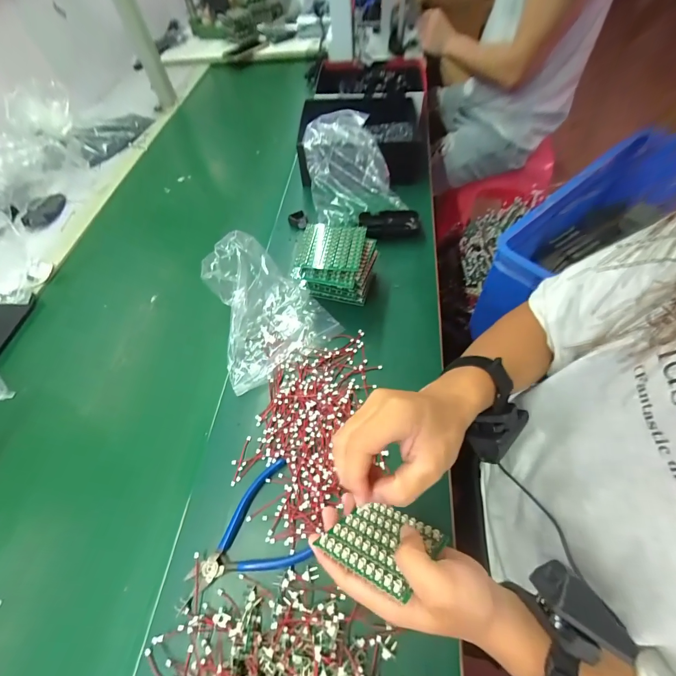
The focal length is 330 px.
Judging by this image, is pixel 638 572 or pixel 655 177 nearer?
pixel 638 572

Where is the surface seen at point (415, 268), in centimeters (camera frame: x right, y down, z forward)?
(13.2, -11.9, 55.4)

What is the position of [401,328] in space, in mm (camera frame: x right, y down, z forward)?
(103, -16, 528)

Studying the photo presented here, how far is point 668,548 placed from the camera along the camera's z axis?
209 millimetres

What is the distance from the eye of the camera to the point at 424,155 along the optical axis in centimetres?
61.5

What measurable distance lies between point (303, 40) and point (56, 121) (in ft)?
2.487

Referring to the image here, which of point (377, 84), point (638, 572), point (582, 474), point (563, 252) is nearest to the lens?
point (638, 572)

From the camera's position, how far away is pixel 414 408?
229 mm

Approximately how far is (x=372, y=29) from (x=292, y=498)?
1.385 metres

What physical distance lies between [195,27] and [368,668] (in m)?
1.881

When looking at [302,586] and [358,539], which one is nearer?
[358,539]

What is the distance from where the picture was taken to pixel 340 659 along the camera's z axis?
29.2cm

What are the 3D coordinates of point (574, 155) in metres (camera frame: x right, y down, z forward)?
(0.942, -0.725, 1.294)

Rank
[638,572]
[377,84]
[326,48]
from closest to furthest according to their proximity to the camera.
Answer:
1. [638,572]
2. [377,84]
3. [326,48]

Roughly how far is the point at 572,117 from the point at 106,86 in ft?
5.153

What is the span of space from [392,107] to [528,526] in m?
0.914

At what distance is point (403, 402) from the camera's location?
0.229 meters

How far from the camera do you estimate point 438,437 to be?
9.36 inches

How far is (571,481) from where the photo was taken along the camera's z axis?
314 mm

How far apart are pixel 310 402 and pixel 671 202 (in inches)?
45.97

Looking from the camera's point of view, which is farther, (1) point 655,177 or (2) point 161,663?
(1) point 655,177

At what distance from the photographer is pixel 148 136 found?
86.3 cm

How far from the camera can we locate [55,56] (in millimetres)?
1001
